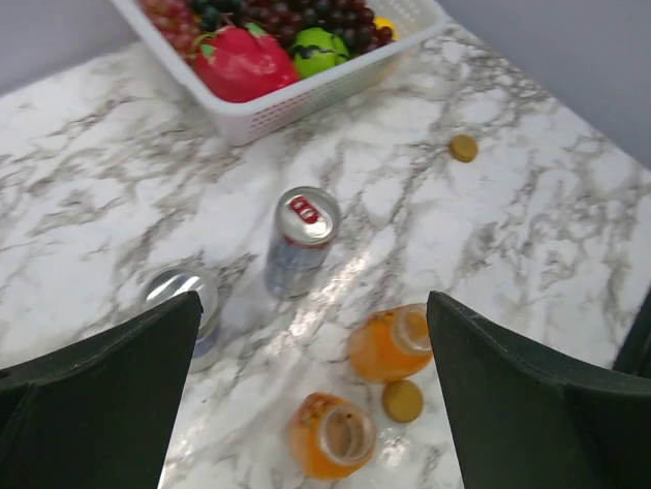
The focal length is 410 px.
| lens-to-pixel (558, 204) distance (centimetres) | 56 |
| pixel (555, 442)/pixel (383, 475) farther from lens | pixel (383, 475) |
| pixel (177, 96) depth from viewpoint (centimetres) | 50 |
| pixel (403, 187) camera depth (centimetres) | 51 |
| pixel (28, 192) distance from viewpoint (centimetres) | 41 |
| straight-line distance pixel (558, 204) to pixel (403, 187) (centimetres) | 23 |
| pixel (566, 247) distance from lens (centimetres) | 53 |
